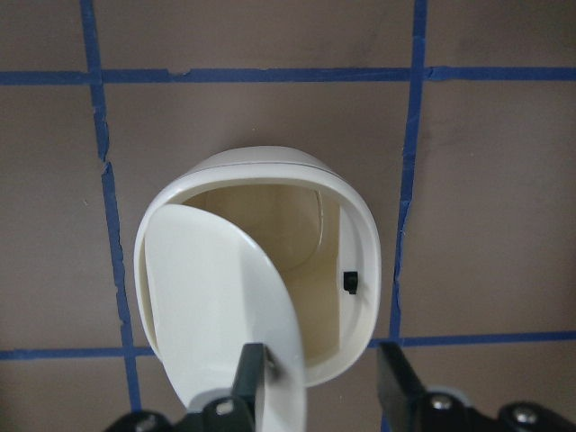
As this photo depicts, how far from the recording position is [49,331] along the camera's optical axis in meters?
0.370

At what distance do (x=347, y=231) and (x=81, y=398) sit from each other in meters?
0.329

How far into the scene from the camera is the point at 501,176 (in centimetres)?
34.9

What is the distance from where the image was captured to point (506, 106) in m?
0.332

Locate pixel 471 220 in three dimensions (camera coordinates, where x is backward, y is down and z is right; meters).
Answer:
(-0.359, 0.007, 0.154)

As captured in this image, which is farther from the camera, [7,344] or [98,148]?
[7,344]

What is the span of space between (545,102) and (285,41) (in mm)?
213

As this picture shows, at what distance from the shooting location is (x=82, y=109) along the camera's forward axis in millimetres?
315

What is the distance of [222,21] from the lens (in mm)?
302

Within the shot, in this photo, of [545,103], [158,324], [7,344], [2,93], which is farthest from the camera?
[7,344]

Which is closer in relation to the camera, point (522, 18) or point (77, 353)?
point (522, 18)

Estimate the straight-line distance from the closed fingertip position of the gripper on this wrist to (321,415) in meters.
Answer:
0.288

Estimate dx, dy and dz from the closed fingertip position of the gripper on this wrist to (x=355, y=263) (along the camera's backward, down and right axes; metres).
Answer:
(-0.063, -0.033, 0.023)

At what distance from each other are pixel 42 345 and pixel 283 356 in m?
0.314

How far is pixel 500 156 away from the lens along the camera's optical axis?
34.4 centimetres

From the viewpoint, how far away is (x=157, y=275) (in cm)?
20.3

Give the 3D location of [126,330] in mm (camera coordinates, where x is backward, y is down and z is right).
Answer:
(-374, 106, -150)

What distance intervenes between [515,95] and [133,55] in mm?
296

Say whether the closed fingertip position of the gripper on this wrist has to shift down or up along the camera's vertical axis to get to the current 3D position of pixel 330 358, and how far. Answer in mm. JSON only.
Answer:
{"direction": "down", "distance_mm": 23}

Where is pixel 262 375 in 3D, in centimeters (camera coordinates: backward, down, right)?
(-14.2, 5.5, -1.1)

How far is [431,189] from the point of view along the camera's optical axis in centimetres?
34.9

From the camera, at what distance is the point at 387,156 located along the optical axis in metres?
0.339

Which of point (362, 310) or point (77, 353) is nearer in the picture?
point (362, 310)

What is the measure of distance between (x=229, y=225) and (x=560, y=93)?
308 millimetres

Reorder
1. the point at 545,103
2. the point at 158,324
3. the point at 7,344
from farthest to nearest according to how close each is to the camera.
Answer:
the point at 7,344 > the point at 545,103 > the point at 158,324

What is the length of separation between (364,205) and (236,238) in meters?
0.081

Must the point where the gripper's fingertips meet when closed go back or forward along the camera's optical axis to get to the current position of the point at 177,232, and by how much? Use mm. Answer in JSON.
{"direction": "forward", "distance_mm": 25}
